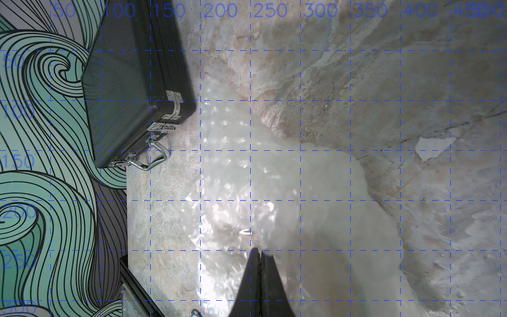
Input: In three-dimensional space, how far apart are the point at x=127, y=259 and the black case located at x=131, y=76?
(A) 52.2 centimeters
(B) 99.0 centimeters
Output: (A) 52.2 centimeters
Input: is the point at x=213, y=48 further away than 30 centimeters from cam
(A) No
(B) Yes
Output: (A) No
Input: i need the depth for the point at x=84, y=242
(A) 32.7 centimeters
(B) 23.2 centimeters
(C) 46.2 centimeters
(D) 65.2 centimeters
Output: (C) 46.2 centimeters
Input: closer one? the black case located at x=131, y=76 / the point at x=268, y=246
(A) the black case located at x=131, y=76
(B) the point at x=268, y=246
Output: (B) the point at x=268, y=246
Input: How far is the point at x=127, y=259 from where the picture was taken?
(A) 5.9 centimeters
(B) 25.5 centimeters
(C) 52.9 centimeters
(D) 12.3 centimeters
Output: (C) 52.9 centimeters
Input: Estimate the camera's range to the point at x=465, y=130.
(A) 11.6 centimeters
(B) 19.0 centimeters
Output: (A) 11.6 centimeters
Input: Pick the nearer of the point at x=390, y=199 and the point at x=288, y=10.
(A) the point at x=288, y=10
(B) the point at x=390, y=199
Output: (B) the point at x=390, y=199
